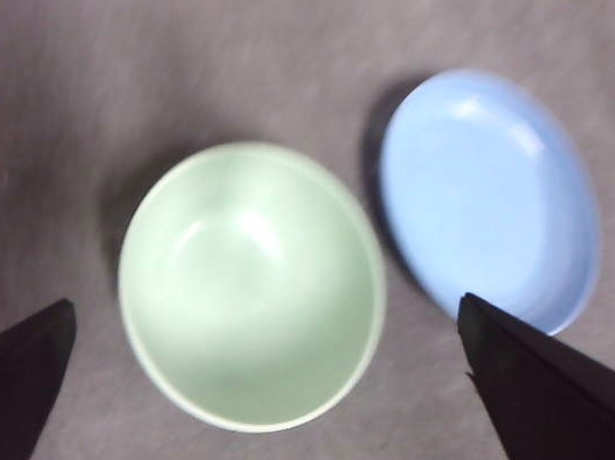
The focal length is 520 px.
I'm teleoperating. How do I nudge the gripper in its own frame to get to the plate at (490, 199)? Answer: right by 16.9 cm, down by 7.8 cm, forward by 26.6 cm
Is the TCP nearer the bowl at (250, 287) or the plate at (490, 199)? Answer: the bowl
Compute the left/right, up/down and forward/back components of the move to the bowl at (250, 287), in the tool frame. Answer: left by 1.2 cm, down by 9.1 cm, forward by 15.9 cm
